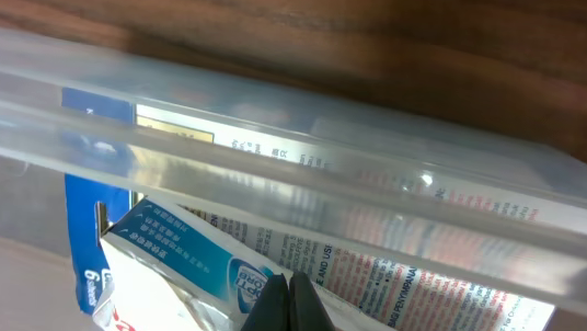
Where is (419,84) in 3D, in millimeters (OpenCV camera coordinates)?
(44, -28, 125)

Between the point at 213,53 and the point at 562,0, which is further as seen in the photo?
the point at 213,53

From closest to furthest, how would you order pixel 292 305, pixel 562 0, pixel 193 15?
pixel 292 305 < pixel 562 0 < pixel 193 15

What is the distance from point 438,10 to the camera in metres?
0.12

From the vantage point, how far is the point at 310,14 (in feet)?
0.41

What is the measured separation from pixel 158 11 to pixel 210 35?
0.02m

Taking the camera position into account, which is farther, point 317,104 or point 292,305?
point 317,104

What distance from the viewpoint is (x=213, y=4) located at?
0.428ft

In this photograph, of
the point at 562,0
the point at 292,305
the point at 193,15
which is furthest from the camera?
the point at 193,15

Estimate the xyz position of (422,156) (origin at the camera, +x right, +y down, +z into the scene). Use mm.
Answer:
(47, -3, 131)

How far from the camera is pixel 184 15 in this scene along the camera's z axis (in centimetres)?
13.4

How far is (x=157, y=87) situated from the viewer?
14.4 centimetres

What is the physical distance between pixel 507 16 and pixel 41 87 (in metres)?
0.18

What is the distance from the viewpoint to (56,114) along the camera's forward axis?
0.514 ft

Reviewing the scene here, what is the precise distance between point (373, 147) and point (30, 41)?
0.15m

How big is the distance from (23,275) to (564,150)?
278mm

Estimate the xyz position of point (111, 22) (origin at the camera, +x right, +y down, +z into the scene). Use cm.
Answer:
(-7.3, -5.7, 14.1)

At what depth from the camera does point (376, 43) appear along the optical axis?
123 millimetres

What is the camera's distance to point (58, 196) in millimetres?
179

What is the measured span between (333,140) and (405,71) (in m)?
0.04

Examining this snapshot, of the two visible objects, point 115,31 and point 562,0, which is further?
point 115,31

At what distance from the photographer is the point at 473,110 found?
12.4 centimetres

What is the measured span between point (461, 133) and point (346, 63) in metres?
0.05
